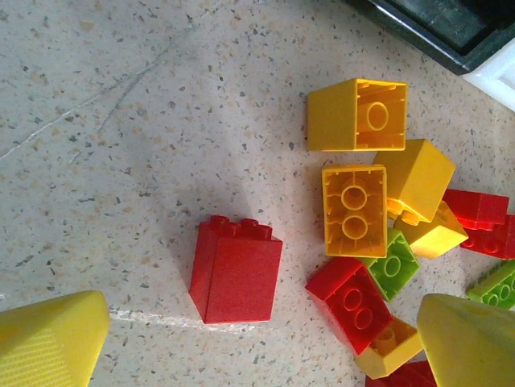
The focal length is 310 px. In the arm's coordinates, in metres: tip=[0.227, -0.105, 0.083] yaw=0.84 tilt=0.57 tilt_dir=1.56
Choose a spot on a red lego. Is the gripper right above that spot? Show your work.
Red lego: pixel (236, 255)
Where the gripper would land: (217, 264)
Gap right in the picture ≈ 0.009 m
Gap up in the picture ≈ 0.003 m
Picture right, in the arm's axes = (cos(yaw), sin(yaw)) = (cos(0.84), sin(0.84)) = (0.667, 0.745)
Picture up, in the arm's axes = (-sin(yaw), cos(yaw)) = (-0.745, 0.667)
Move = gap right × picture right + gap up × picture up = 0.009 × (0.667, 0.745) + 0.003 × (-0.745, 0.667) = (0.004, 0.009) m
Goal = tip + move = (0.227, -0.105) + (0.004, 0.009) = (0.231, -0.096) m
Length of the move = √(0.004² + 0.009²) = 0.010 m
Lined up (within 0.02 m)? 0.010 < 0.02, so yes
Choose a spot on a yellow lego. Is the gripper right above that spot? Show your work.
Yellow lego: pixel (355, 114)
Where the gripper would land: (217, 264)
Gap right in the picture ≈ 0.060 m
Gap up in the picture ≈ 0.063 m
Picture right, in the arm's axes = (cos(yaw), sin(yaw)) = (cos(0.84), sin(0.84)) = (0.667, 0.745)
Picture up, in the arm's axes = (-sin(yaw), cos(yaw)) = (-0.745, 0.667)
Move = gap right × picture right + gap up × picture up = 0.060 × (0.667, 0.745) + 0.063 × (-0.745, 0.667) = (-0.007, 0.087) m
Goal = tip + move = (0.227, -0.105) + (-0.007, 0.087) = (0.220, -0.018) m
Length of the move = √((-0.007)² + 0.087²) = 0.087 m
Lined up (within 0.02 m)? 0.087 ≥ 0.02, so no
